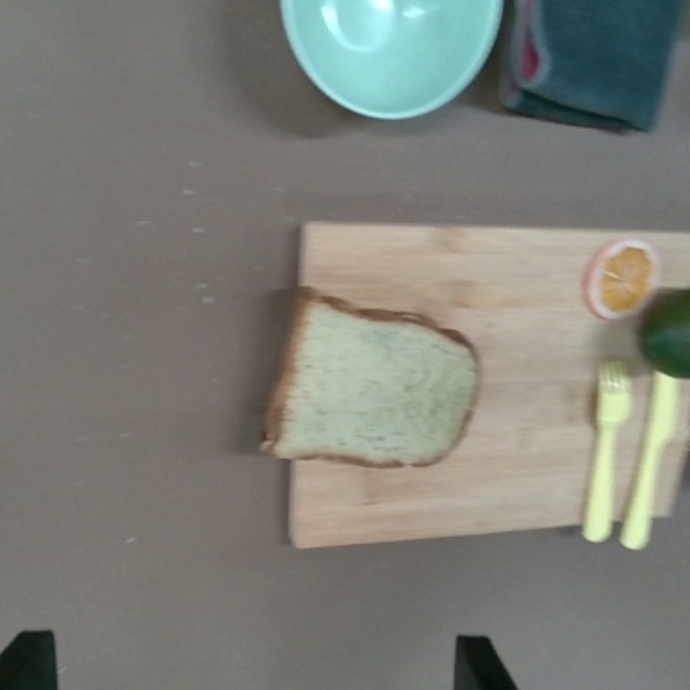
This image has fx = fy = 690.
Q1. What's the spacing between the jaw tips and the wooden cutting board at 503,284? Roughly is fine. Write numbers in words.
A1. Thirty-eight centimetres

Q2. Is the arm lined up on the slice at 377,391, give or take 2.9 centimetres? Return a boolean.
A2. False

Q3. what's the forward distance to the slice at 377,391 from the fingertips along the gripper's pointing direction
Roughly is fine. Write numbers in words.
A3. Thirty-one centimetres

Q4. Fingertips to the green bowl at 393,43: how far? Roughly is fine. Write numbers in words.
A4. Thirty-seven centimetres

